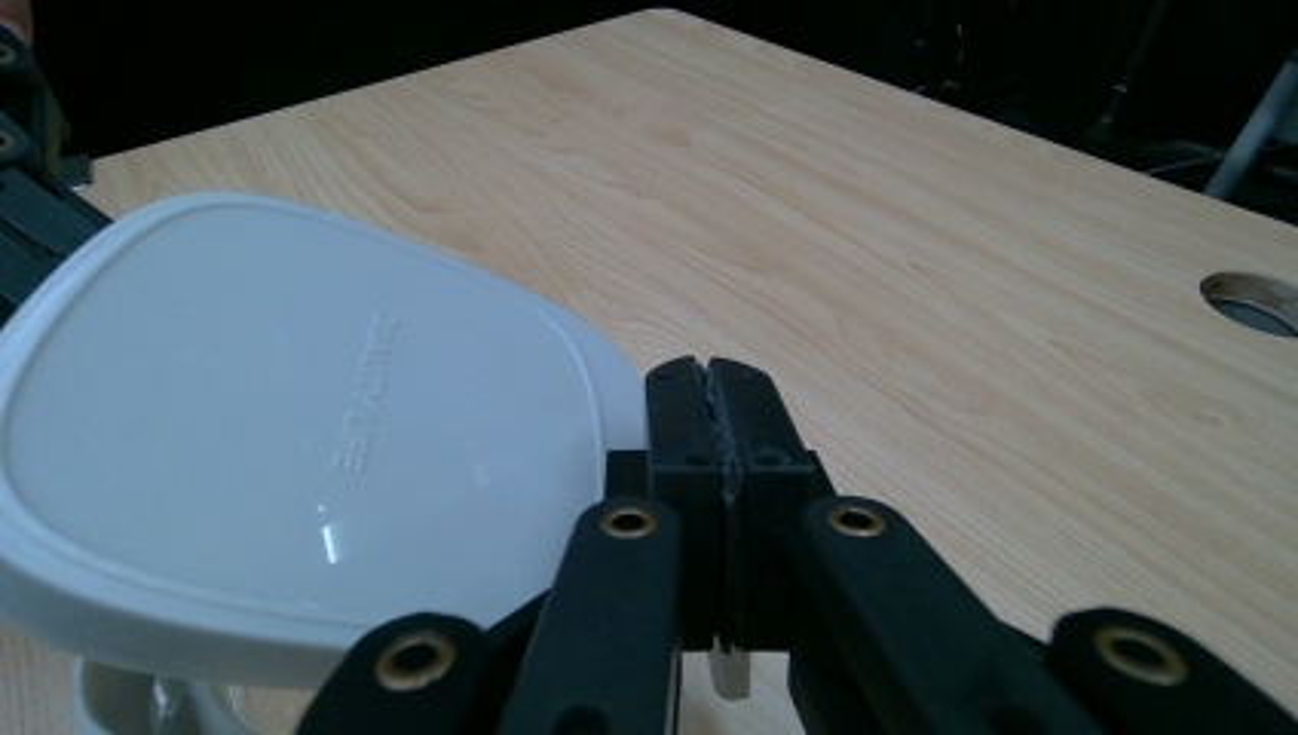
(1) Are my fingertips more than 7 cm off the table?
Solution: yes
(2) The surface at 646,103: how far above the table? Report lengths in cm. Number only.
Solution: 0.0
